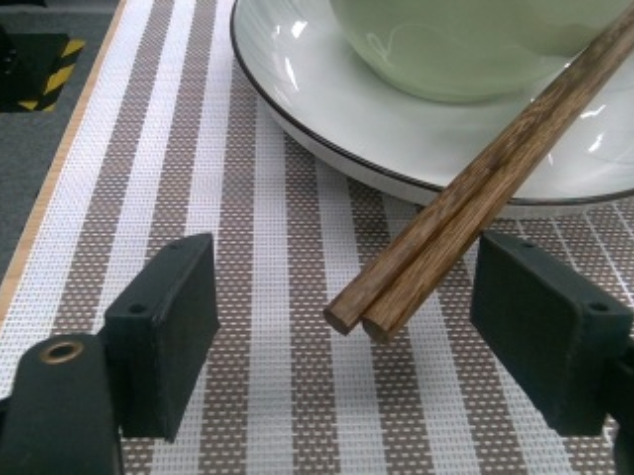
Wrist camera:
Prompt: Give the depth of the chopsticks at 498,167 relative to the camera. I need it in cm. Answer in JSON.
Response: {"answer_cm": 9.8}

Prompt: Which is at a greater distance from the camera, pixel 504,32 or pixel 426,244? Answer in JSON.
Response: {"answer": "pixel 504,32"}

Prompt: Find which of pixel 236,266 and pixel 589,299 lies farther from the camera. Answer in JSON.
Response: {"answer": "pixel 236,266"}

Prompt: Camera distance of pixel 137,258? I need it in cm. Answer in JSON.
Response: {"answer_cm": 13.4}

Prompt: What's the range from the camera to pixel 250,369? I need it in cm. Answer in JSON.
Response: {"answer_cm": 11.6}

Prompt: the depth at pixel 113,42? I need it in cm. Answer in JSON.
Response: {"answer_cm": 20.3}

